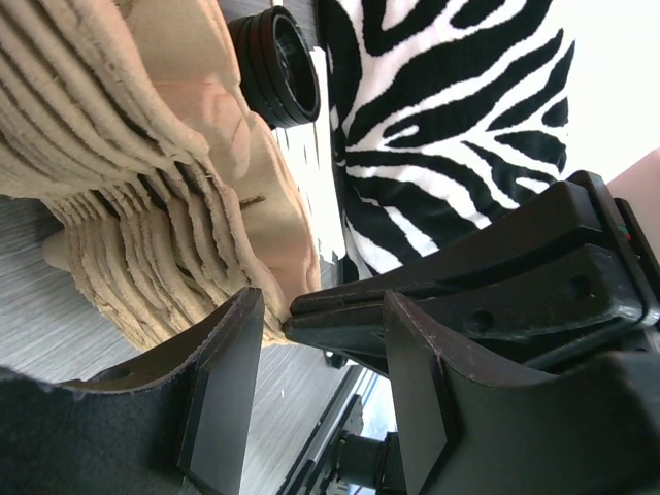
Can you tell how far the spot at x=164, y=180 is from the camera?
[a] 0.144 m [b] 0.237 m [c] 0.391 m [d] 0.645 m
a
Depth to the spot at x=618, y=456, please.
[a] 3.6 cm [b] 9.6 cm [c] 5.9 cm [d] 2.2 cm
a
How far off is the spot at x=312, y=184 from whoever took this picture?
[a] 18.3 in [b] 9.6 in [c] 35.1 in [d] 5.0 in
a
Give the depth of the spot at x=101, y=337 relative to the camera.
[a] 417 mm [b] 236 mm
b
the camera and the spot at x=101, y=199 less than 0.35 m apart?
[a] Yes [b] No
a
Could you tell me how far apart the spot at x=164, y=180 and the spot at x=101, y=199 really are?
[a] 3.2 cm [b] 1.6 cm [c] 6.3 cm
a
